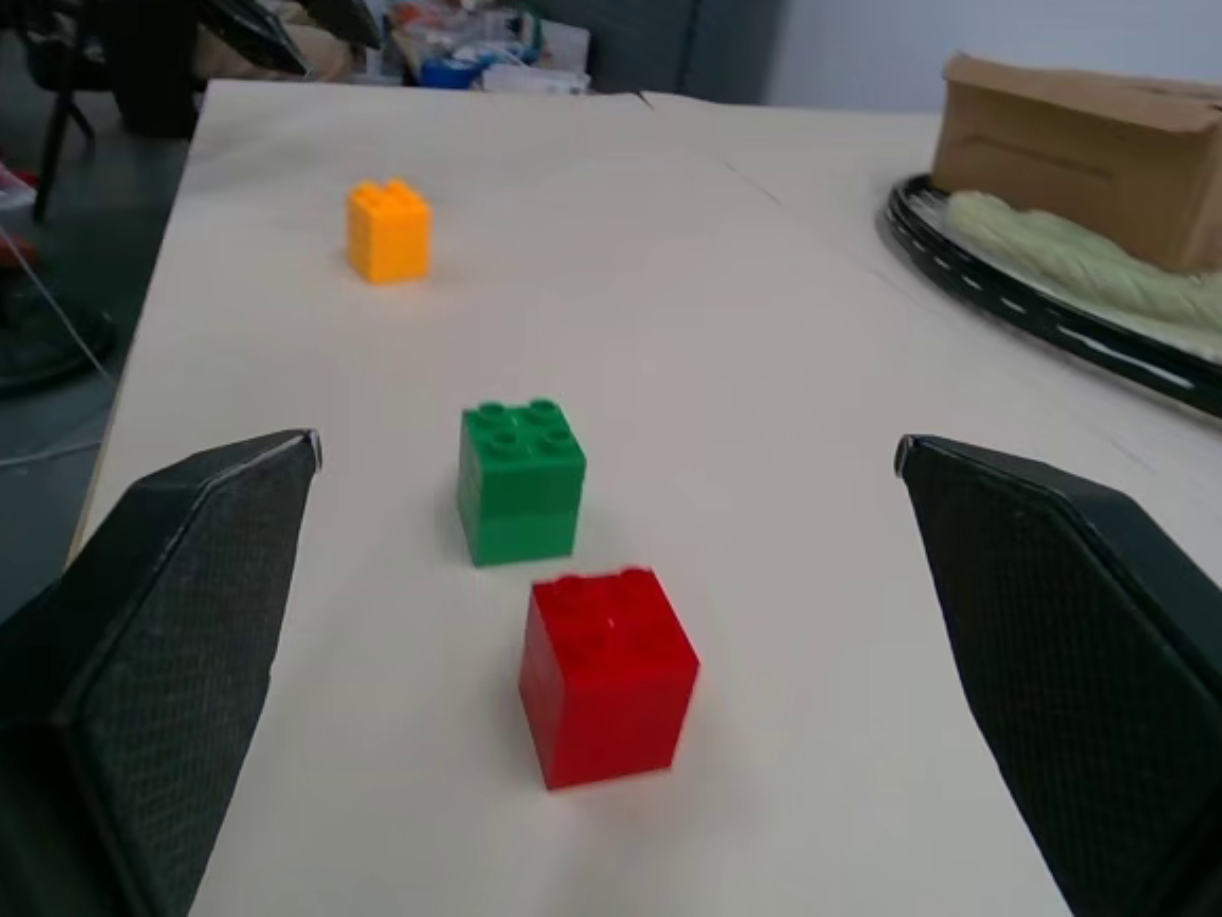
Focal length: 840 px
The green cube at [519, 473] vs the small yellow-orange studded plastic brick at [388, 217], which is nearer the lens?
It looks like the green cube is nearer.
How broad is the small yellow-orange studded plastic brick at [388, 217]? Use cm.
My estimate is 3.8 centimeters.
